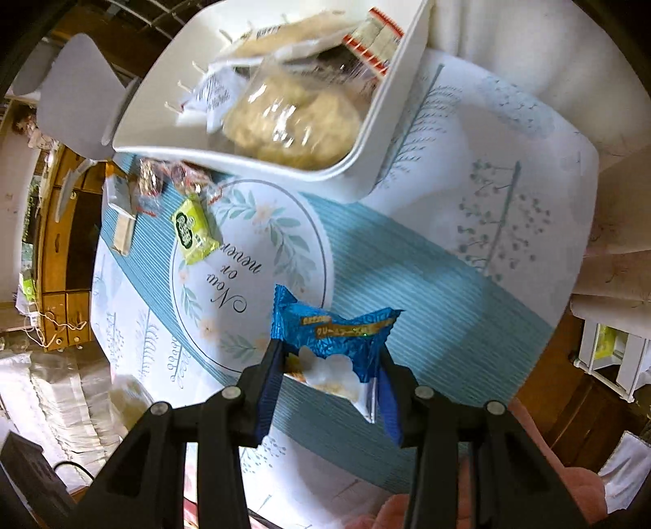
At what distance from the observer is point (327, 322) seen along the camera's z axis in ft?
0.352

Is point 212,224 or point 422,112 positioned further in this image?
point 212,224

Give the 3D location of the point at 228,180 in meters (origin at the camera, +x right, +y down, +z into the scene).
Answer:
(-0.093, -0.094, 0.209)

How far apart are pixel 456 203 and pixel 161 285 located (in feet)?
1.010

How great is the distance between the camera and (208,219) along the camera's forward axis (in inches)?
8.57

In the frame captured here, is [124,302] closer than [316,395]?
No

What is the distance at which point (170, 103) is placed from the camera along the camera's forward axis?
216 millimetres

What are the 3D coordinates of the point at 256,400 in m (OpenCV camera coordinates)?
(-0.023, 0.039, 0.073)

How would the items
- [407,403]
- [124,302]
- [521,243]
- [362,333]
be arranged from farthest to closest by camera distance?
[124,302] → [521,243] → [362,333] → [407,403]

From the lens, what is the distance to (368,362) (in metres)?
0.097

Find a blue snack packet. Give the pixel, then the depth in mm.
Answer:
(330, 338), 101 mm

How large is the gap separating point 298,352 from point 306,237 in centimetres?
10.2

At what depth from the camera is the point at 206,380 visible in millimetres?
230

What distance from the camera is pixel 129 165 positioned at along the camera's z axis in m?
0.282

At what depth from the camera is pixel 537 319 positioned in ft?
0.441

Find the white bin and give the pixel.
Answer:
[366,134]

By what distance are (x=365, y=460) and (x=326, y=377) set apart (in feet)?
0.480

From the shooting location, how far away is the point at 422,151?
15.7 cm

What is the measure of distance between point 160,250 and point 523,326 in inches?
14.42
